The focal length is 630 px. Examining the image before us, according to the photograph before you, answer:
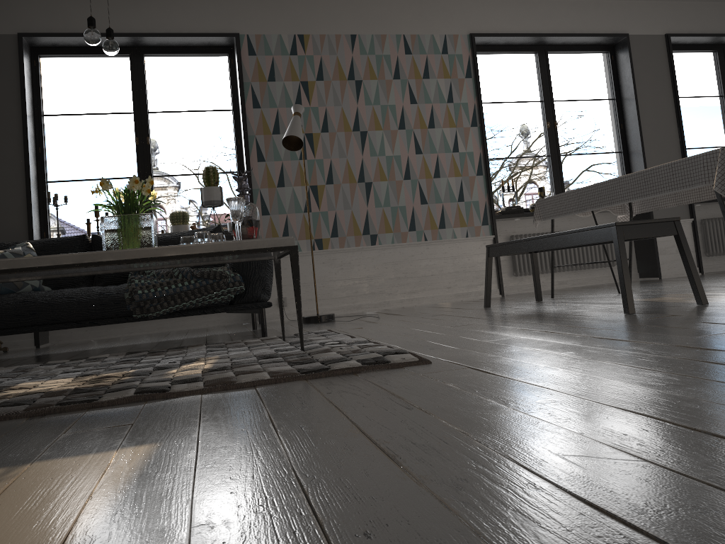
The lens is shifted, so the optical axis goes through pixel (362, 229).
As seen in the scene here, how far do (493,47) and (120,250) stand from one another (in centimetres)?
507

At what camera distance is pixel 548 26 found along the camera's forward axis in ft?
21.3

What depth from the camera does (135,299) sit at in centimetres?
360

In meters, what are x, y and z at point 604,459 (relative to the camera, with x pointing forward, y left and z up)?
(0.91, -0.35, -0.34)

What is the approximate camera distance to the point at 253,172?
562 cm

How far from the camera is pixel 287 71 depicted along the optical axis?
19.0ft

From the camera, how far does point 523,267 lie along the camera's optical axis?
6394 mm

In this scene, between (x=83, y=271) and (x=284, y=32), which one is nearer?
(x=83, y=271)

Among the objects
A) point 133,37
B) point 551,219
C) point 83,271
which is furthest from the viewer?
point 133,37

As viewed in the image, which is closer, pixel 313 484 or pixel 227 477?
pixel 313 484

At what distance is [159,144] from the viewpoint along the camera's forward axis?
3551 cm

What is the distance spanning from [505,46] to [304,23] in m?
2.16

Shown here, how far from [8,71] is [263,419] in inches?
197

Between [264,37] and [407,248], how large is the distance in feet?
7.72

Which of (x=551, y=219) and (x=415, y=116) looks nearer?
(x=551, y=219)

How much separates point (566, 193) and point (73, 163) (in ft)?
114

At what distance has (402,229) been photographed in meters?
5.90

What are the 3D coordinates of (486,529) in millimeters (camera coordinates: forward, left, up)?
(713, -141, -342)

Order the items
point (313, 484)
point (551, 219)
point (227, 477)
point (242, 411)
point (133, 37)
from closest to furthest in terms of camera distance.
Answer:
point (313, 484)
point (227, 477)
point (242, 411)
point (551, 219)
point (133, 37)

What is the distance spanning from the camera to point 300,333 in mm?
2644

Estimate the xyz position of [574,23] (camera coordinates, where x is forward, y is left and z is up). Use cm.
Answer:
(657, -223, 216)

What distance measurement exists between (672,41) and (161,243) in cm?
594

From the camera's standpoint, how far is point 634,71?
6.69 meters
